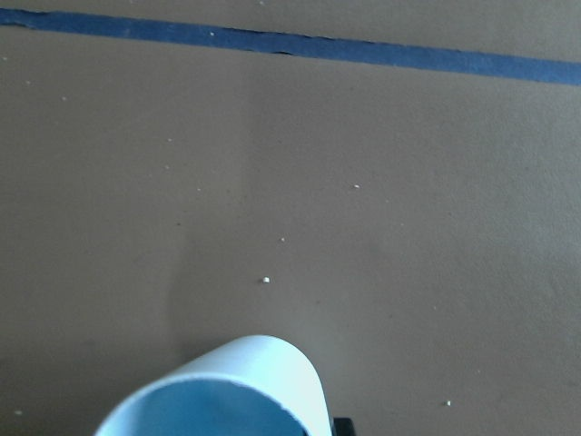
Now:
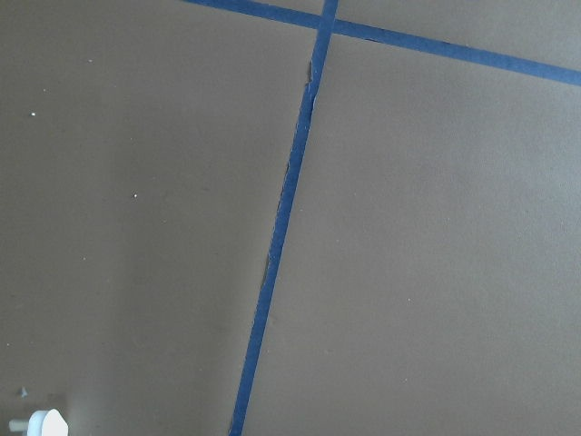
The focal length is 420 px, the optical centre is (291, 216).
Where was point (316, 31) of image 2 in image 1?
out of view
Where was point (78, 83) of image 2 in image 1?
[339, 223]
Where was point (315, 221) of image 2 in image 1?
out of view
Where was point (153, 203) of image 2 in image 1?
[479, 412]
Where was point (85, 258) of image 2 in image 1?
out of view
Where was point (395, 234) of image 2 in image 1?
out of view
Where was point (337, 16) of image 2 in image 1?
out of view
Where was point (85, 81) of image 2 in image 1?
[351, 219]
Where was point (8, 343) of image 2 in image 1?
out of view
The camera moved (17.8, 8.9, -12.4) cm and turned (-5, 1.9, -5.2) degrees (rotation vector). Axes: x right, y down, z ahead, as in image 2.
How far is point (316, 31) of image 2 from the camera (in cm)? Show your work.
Match in image 1: out of view, so can't triangulate
Depth ~ 30.9 cm
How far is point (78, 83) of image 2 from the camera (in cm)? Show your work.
Match in image 1: (339, 223)
Lens distortion: small
Without the rotation = (339, 223) rotated by (5, -1.9, 5.2) degrees = (326, 190)
Shift in x = 326 - 78 = 248 px
Pixels from centre = 326 - 291 = 35 px
Depth = (focal length * move right - pixels from centre * move ahead) / shift = (420 * 17.8 - 35 * (-12.4)) / 248 = (7476 - (-434)) / 248 = 7910 / 248 = 31.9 cm
